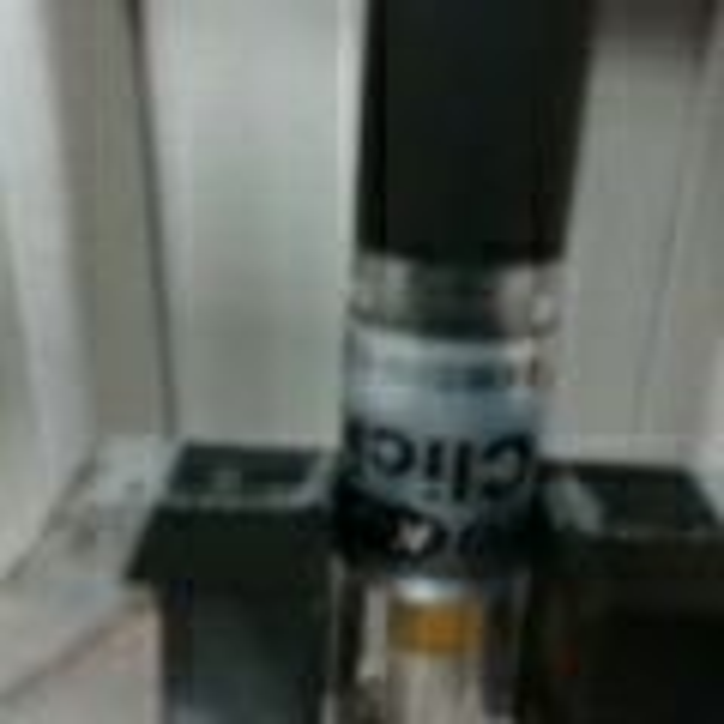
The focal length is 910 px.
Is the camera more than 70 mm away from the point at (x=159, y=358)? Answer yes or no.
Yes

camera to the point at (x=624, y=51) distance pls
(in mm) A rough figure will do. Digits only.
83

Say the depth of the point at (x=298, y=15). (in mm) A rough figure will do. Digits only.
85

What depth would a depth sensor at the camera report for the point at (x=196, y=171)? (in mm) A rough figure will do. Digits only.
92

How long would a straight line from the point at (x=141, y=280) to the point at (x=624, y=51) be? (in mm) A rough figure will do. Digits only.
51

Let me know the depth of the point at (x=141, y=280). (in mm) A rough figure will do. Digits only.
93

